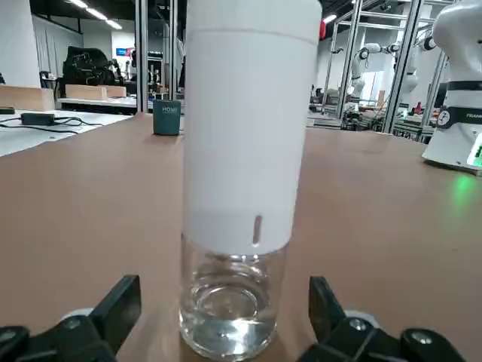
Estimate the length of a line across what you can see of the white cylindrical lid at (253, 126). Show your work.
Actual size ≈ 5.6 cm
Endpoints: (185, 125), (305, 127)
Size in the image = sqrt((305 - 185)^2 + (127 - 125)^2) = 120 px
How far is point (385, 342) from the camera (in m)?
0.094
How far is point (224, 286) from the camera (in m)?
0.150
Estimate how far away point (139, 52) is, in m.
1.258
